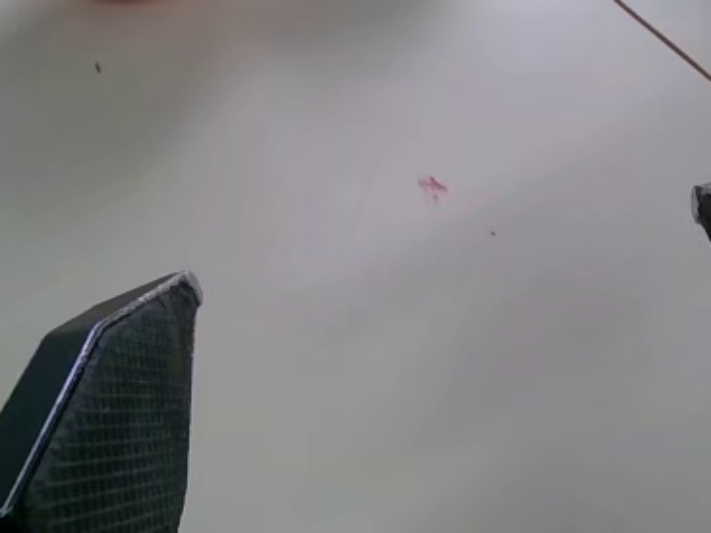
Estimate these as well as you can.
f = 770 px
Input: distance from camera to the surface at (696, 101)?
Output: 12.2 in
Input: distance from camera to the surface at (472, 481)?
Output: 9.4 in
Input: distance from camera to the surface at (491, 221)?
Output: 11.4 in
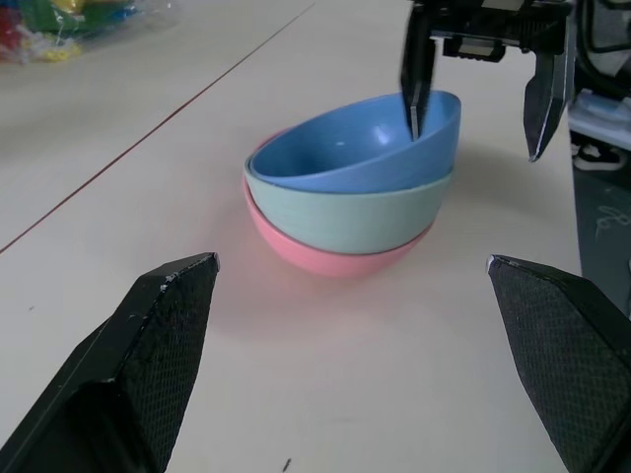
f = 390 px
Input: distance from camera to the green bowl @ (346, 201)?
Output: 7.1 in
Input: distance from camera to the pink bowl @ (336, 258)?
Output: 8.0 in
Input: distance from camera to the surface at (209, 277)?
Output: 3.8 in
